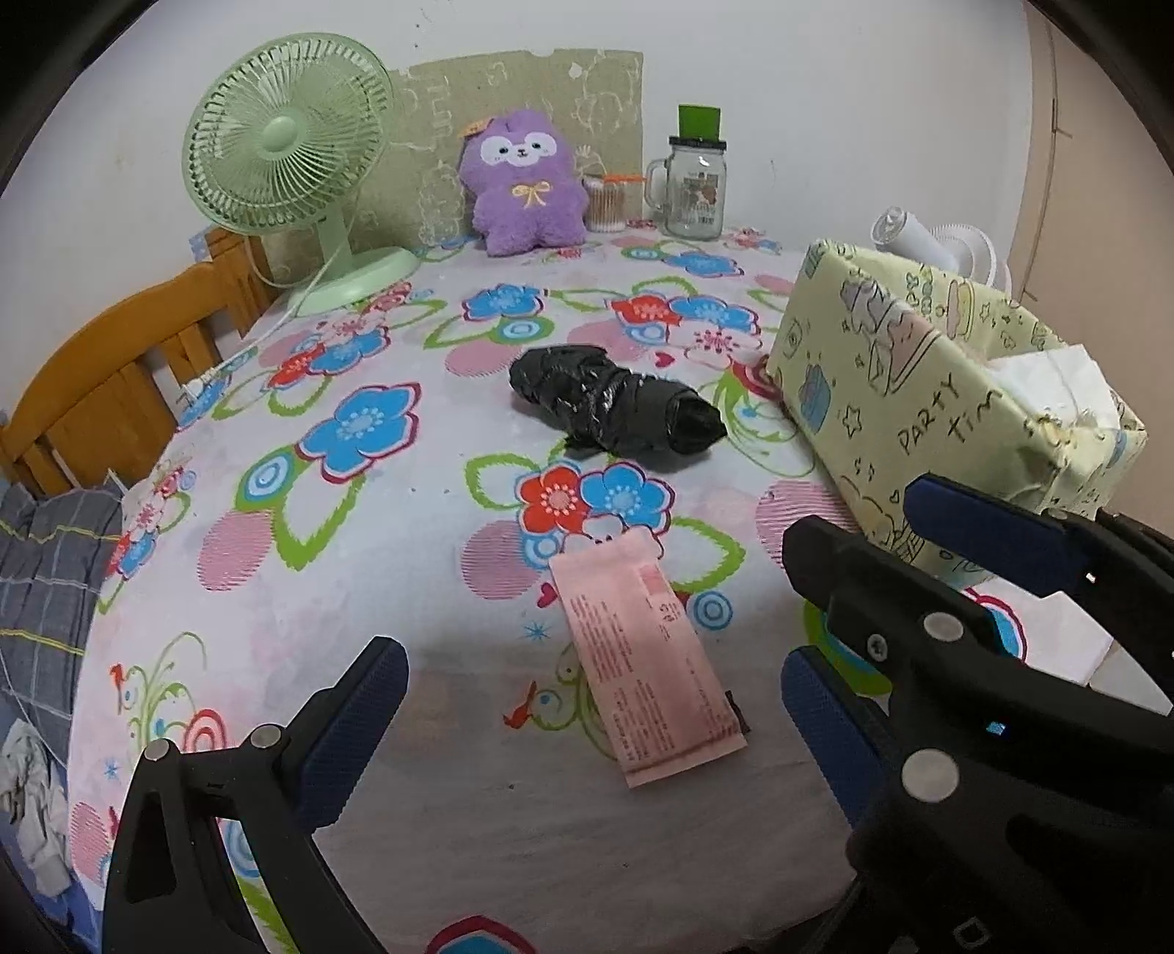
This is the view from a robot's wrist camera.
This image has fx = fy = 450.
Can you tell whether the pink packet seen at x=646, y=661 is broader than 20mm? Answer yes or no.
Yes
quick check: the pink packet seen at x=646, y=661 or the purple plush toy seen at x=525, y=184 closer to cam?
The pink packet is the nearer one.
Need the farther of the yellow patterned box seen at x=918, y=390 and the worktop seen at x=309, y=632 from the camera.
I'd go with the worktop.
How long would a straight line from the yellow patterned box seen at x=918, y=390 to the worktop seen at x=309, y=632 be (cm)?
It's about 25.3cm.
